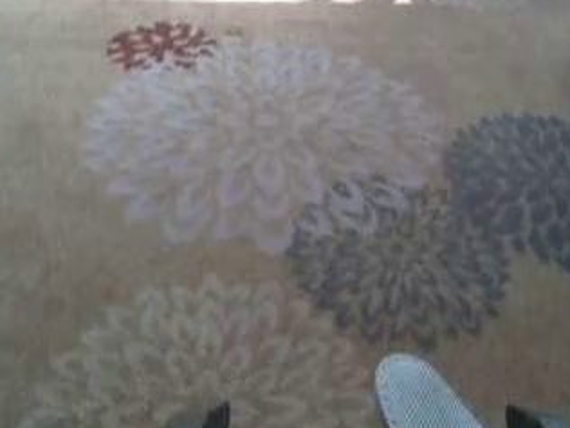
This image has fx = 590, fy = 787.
### How far back from the lens is the spot at x=109, y=38?
It's roughly 121.8 cm from the lens.

### How far back from the lens is the spot at x=563, y=29?
It's roughly 132.4 cm from the lens.

### How far back from the lens is the spot at x=163, y=410?
It's roughly 56.9 cm from the lens.

### How far back from the lens is the spot at x=204, y=194?
It's roughly 82.9 cm from the lens.

### How far back from the lens is the spot at x=275, y=347?
It's roughly 62.6 cm from the lens.

### How far back from the lens is the spot at x=379, y=349?
It's roughly 62.2 cm from the lens.

